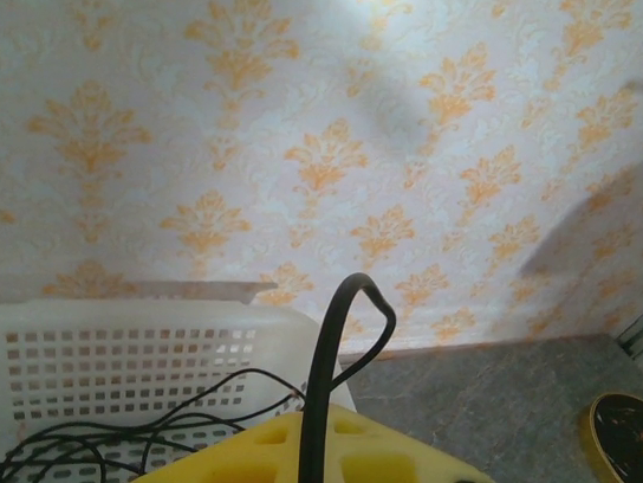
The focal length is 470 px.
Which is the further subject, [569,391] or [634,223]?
[569,391]

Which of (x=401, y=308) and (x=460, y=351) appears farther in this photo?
(x=460, y=351)

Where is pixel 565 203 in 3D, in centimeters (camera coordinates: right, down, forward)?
(22.0, -3.4, 42.2)

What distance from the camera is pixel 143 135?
0.26 meters

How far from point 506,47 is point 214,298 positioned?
0.27 m

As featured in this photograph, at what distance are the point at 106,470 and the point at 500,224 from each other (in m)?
0.37

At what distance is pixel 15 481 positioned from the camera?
0.29m

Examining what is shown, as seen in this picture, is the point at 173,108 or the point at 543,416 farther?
the point at 543,416

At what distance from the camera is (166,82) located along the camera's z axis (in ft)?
0.80

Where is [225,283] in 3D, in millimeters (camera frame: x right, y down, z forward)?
(-75, 33, 360)

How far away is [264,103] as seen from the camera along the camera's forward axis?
26.9 cm

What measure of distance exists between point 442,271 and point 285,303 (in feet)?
0.50

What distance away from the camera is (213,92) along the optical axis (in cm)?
25.6

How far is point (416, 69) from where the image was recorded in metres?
0.28

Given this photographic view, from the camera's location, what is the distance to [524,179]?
1.258ft

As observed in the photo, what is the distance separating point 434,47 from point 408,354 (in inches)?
12.98

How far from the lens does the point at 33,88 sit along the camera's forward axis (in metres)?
0.23

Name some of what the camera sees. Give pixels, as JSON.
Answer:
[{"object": "black cable", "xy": [329, 365]}]
